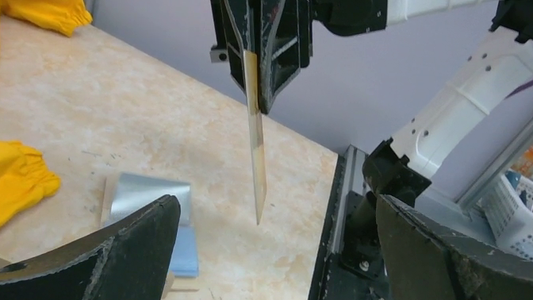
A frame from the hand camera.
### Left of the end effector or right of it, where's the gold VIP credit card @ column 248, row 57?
left

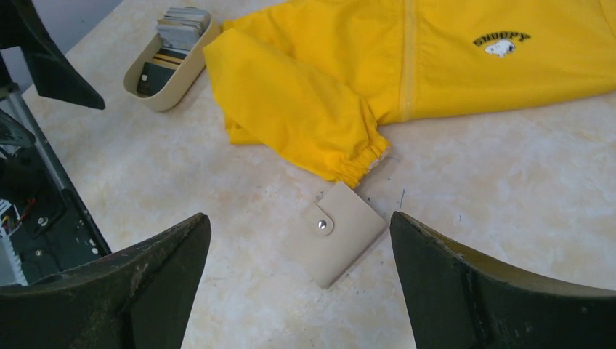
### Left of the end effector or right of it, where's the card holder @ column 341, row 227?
right

